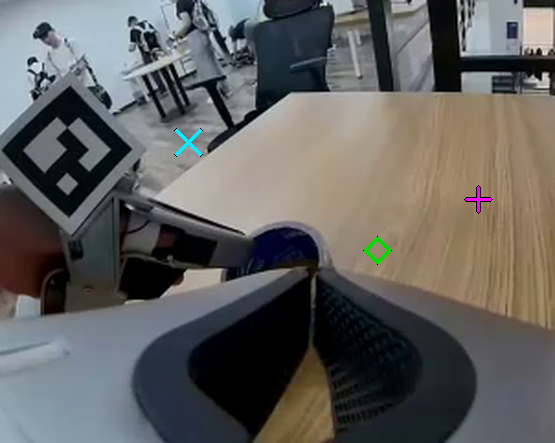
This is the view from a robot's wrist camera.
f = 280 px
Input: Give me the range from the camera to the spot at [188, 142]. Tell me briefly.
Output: Close to 2740mm.
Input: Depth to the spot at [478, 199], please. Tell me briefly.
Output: The camera is 245mm from the spot at [478, 199].
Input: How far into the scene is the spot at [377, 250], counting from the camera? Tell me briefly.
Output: Depth: 256mm.
